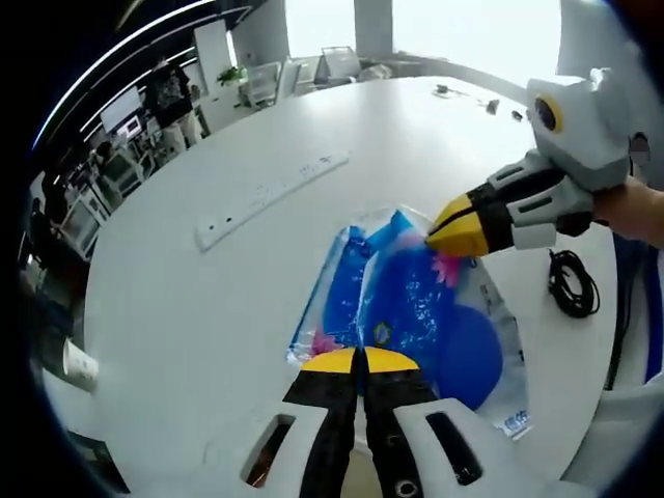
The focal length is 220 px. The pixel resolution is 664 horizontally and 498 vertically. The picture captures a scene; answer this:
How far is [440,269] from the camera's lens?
6.25 inches

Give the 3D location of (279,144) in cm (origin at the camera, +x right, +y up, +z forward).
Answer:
(-16.9, 25.6, 43.8)

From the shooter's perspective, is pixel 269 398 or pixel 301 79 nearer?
pixel 269 398

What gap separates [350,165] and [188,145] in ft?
8.304

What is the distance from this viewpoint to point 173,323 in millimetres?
203

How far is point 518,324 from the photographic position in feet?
0.602

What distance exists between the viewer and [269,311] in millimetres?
213

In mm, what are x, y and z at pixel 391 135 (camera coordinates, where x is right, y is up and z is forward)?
(84, 267, 429)

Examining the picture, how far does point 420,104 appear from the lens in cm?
59.5

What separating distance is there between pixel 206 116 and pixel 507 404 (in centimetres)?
306.7

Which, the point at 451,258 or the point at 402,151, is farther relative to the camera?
the point at 402,151

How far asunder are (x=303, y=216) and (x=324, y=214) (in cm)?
2.9

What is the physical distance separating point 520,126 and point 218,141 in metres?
1.097

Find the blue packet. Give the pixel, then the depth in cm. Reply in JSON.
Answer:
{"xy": [415, 311], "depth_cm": 14.8}

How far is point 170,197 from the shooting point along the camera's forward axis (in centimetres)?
37.4

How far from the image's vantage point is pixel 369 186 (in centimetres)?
32.0

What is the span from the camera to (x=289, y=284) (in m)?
0.231

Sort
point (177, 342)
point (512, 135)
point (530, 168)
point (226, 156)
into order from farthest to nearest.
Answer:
point (512, 135)
point (226, 156)
point (177, 342)
point (530, 168)
